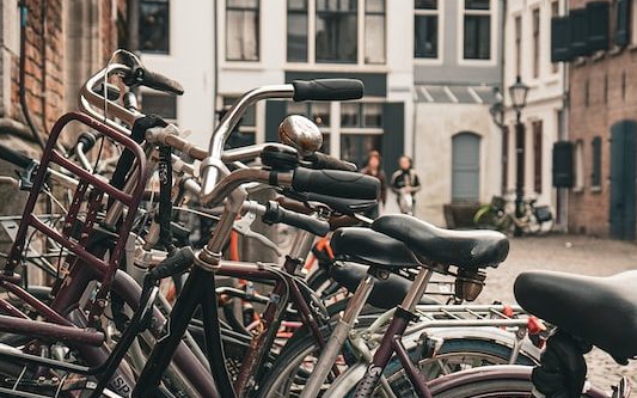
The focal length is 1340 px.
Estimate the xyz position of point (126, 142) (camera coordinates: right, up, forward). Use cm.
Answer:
(-43, 12, 301)

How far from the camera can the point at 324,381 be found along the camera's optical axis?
325 centimetres

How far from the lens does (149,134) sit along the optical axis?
9.72 feet

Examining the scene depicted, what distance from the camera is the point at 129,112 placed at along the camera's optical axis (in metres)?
3.64

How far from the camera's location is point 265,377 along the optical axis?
3.84 meters

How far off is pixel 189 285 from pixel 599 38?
103 ft

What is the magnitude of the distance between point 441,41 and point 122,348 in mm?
42855

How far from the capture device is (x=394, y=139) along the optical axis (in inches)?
1626

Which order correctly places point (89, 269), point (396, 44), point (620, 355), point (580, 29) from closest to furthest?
point (620, 355) < point (89, 269) < point (580, 29) < point (396, 44)

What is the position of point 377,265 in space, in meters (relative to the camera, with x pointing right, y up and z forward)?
(0.14, -0.15, 3.09)

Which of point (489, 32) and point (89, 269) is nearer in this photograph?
point (89, 269)

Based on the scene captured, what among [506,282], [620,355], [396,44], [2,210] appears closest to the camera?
[620,355]

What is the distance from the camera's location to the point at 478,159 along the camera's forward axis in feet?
144

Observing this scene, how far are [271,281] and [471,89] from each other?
41.2 metres

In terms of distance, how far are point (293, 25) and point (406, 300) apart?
3790 cm

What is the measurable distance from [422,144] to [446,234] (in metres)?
40.7

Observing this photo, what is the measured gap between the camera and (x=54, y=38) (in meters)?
10.6

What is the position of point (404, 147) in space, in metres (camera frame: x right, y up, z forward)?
(2.69, 1.60, 41.71)

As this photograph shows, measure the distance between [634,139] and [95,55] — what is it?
2096 cm

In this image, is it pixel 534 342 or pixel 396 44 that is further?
pixel 396 44

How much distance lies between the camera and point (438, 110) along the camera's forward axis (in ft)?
143

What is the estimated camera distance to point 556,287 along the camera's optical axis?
2426 mm

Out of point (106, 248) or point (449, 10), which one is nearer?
point (106, 248)
